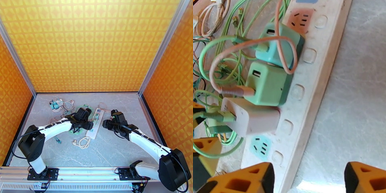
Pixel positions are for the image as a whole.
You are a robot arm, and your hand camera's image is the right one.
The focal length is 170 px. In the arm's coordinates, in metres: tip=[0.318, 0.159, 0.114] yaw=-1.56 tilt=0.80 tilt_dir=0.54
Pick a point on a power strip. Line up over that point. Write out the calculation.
Power strip: pixel (319, 54)
Going straight down, the gripper lands at: (355, 136)
Offset right in the image ≈ -0.028 m
Offset up in the image ≈ 0.090 m
Image right, in the arm's axes = (cos(yaw), sin(yaw)) = (cos(-1.56), sin(-1.56)) = (0.011, -1.000)
Image up, in the arm's axes = (-sin(yaw), cos(yaw)) = (1.000, 0.011)
Move = offset right · image right + offset up · image up = -0.028 · (0.011, -1.000) + 0.090 · (1.000, 0.011) = (0.090, 0.029) m
Target = tip + move = (0.318, 0.159) + (0.090, 0.029) = (0.408, 0.188) m
Distance to move = √(0.090² + 0.029²) = 0.095 m
Lined up already (within 0.02 m)? 0.095 ≥ 0.02, so no
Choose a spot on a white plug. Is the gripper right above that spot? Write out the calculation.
White plug: pixel (252, 116)
Going straight down, the gripper lands at: (355, 136)
Offset right in the image ≈ -0.081 m
Offset up in the image ≈ 0.025 m
Image right, in the arm's axes = (cos(yaw), sin(yaw)) = (cos(-1.56), sin(-1.56)) = (0.011, -1.000)
Image up, in the arm's axes = (-sin(yaw), cos(yaw)) = (1.000, 0.011)
Move = offset right · image right + offset up · image up = -0.081 · (0.011, -1.000) + 0.025 · (1.000, 0.011) = (0.024, 0.081) m
Target = tip + move = (0.318, 0.159) + (0.024, 0.081) = (0.342, 0.240) m
Distance to move = √(0.024² + 0.081²) = 0.084 m
Lined up (within 0.02 m)? 0.084 ≥ 0.02, so no
